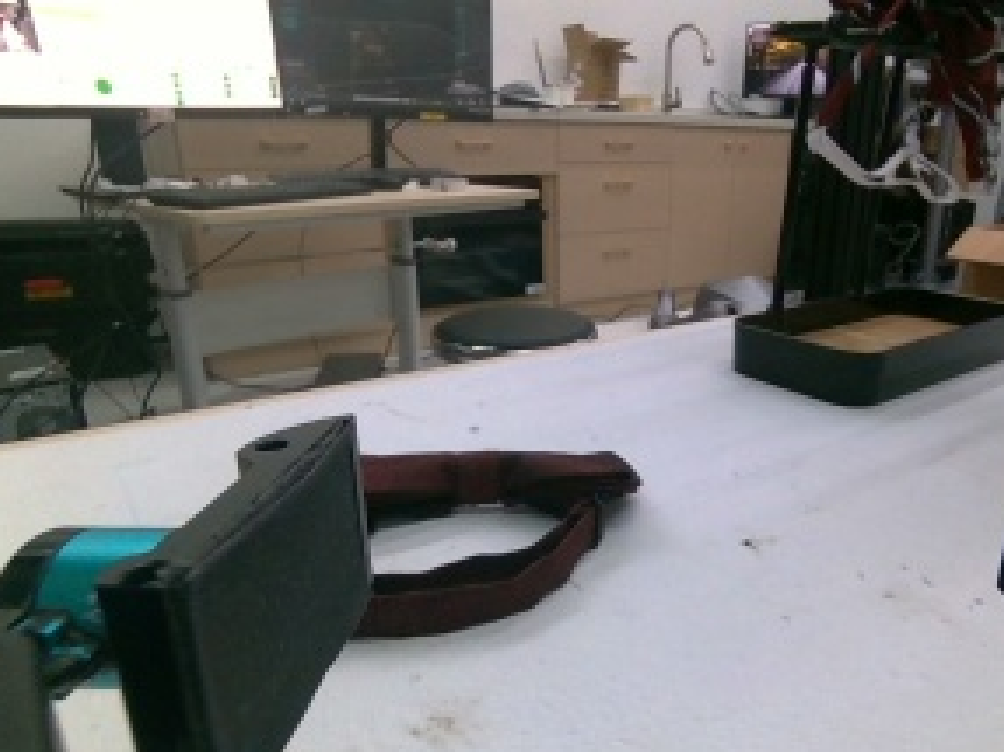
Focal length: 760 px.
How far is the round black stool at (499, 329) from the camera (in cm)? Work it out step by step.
Actual size ≈ 29.8 cm
Edge pixels: (434, 340), (583, 317)
Apparent size = √((583 - 434)² + (340 - 317)²) = 151 px
Distance = focal length × actual size / apparent size = 760 × 29.8 / 151 = 150.0 cm
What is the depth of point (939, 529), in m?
0.278
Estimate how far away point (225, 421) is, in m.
0.369
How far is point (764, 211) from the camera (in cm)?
355.5
